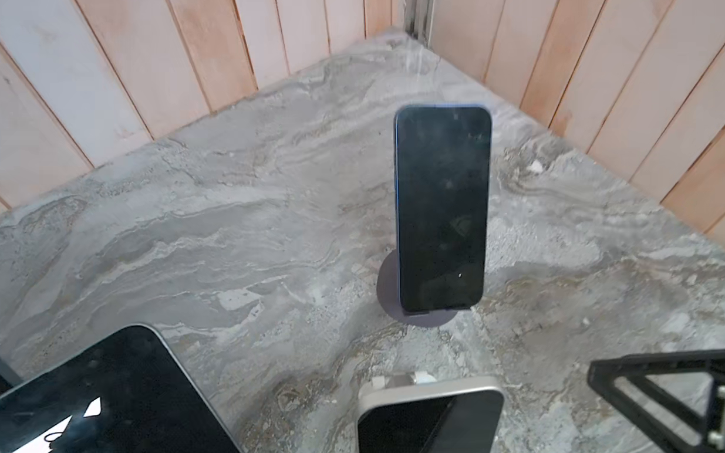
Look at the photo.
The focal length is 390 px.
The spot at [501, 164] is at a depth of 468 millimeters.
The spot at [623, 344] is at a depth of 330 millimeters.
The spot at [108, 422] is at a depth of 198 millimeters.
The spot at [223, 214] is at a depth of 425 millimeters.
The spot at [110, 253] is at a depth of 399 millimeters.
The spot at [590, 275] is at a depth of 375 millimeters.
Seen from the camera, the spot at [572, 56] lies at a depth of 507 millimeters.
The 3D distance between the spot at [590, 275] and the spot at [572, 56] comes to 292 millimeters.
